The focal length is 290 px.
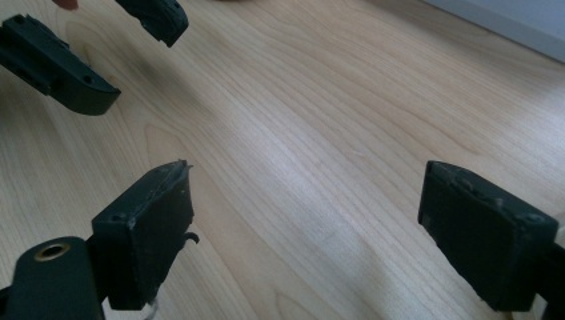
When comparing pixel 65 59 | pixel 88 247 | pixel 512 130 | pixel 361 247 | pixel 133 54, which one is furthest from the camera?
pixel 133 54

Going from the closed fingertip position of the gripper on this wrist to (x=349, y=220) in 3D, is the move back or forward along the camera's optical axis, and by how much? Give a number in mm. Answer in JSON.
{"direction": "forward", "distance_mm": 31}

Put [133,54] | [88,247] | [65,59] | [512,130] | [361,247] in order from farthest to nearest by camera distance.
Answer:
[133,54], [512,130], [361,247], [65,59], [88,247]

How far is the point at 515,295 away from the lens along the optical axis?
66 mm

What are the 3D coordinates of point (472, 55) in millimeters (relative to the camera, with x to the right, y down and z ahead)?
(129, -71, 195)

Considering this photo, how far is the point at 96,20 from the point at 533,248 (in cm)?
30.9

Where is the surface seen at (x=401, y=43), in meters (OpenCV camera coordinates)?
(0.085, -0.083, 0.205)

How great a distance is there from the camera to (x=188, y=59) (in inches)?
8.29

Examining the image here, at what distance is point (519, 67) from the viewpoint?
0.19m

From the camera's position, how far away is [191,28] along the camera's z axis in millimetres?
228

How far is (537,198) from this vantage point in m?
0.14

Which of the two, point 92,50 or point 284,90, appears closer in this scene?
point 284,90

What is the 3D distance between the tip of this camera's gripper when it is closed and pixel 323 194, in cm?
4.3

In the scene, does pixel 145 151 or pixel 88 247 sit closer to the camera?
pixel 88 247

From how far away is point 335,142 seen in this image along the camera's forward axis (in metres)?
0.17

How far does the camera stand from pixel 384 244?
0.14 metres

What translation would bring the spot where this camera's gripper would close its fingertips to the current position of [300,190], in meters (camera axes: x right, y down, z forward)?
(0.001, 0.009, 0.042)

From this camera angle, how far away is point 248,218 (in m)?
0.15

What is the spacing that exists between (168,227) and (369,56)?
178 mm

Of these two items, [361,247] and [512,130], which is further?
[512,130]

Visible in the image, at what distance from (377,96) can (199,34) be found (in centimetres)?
14.4

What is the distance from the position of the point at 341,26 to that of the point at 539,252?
19.8 cm

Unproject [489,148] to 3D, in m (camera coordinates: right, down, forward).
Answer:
(0.115, -0.006, 0.159)

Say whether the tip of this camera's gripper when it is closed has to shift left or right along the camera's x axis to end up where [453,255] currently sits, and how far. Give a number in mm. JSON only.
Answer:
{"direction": "right", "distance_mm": 40}

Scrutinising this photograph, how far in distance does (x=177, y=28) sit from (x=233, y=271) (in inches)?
5.41

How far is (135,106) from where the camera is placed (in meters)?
0.19

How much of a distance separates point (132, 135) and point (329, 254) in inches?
5.38
